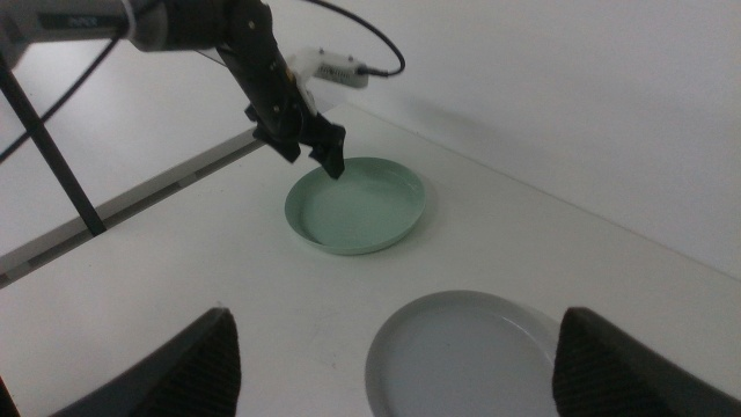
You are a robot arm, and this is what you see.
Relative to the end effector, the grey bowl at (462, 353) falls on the right.
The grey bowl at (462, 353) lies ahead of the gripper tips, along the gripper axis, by 33 centimetres.
